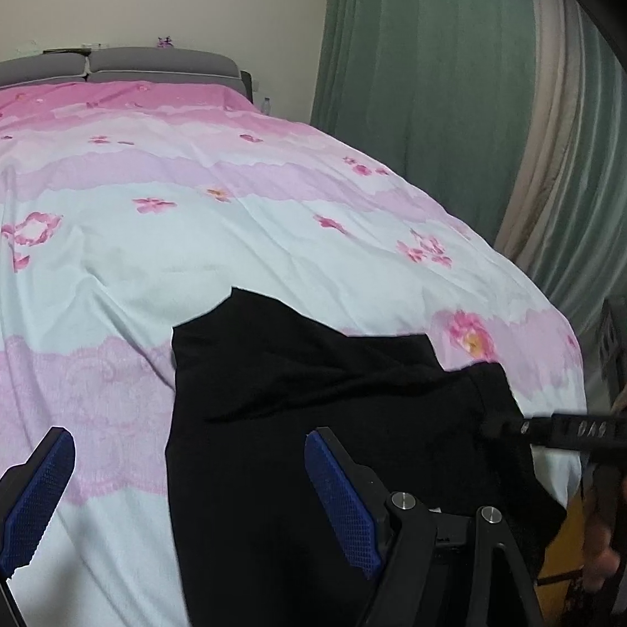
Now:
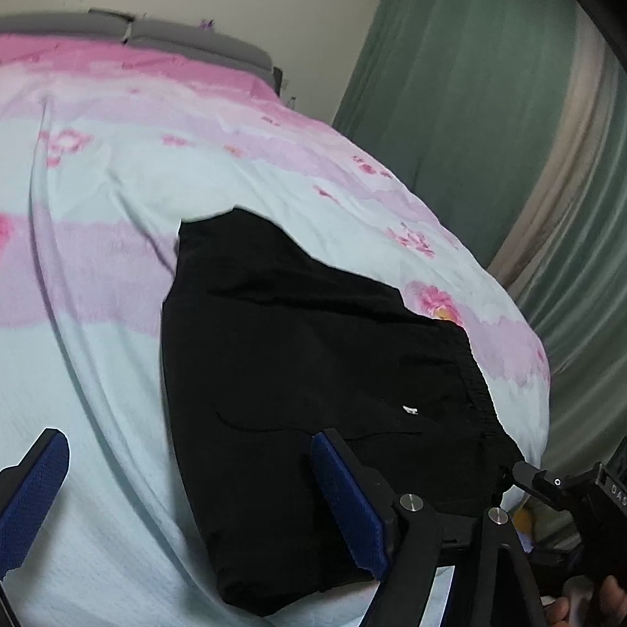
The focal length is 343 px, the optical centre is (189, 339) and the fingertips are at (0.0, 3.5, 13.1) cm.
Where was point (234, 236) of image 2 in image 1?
[234, 333]
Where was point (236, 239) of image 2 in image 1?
[237, 337]
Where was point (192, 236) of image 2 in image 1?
[187, 349]
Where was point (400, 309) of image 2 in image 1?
[427, 375]
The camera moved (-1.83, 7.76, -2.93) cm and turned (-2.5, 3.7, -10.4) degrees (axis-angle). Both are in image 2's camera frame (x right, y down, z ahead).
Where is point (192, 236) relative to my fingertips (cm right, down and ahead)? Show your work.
Match in image 1: (187, 349)
Lens distortion: small
Corrected for the turn = (187, 349) rotated by (2.5, -3.7, 10.4) degrees = (165, 332)
Disparity in y = 332 - 236 = 96 px
Pixels from centre = 332 - 339 = -7 px
Depth = (focal length · move down - pixels from centre · move ahead) / disparity = (343 · 7.76 - (-7) · (-2.93)) / 96 = (2661.68 - 20.51) / 96 = 2641.17 / 96 = 27.5 cm
Right of the camera ≈ 0.3 cm
Down from the camera ≈ -8.5 cm
Offset = (right, down, depth) - fingertips = (0.3, -8.5, 27.5) - (0.0, 3.5, 13.1) = (0.3, -12.0, 14.4) cm
Is that point where the fingertips would close? no
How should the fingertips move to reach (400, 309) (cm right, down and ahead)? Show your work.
Match in image 1: (427, 375)
Lens distortion: too large to triangulate
Depth by eye ≈ 26.2 cm
Right of the camera ≈ 18.8 cm
Down from the camera ≈ -2.7 cm
Offset = (right, down, depth) - fingertips = (18.8, -2.7, 26.2) - (0.0, 3.5, 13.1) = (18.8, -6.2, 13.1) cm
Is that point where the fingertips would close? no
